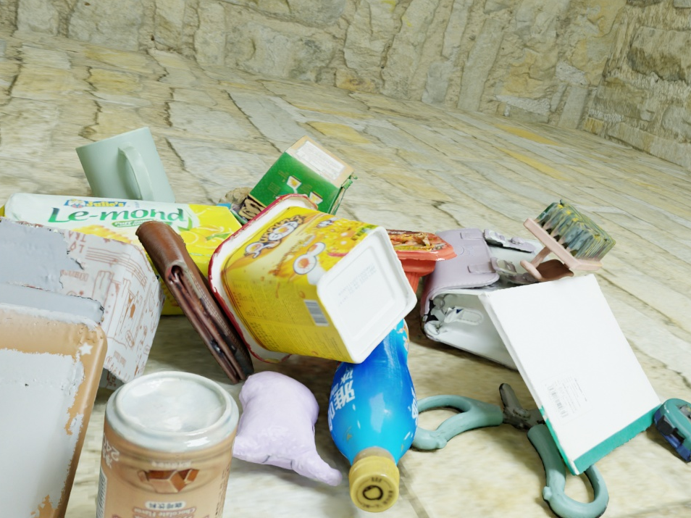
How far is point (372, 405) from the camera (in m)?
0.464
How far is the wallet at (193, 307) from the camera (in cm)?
53.1
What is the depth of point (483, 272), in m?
0.680
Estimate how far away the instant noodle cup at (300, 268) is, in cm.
51.3
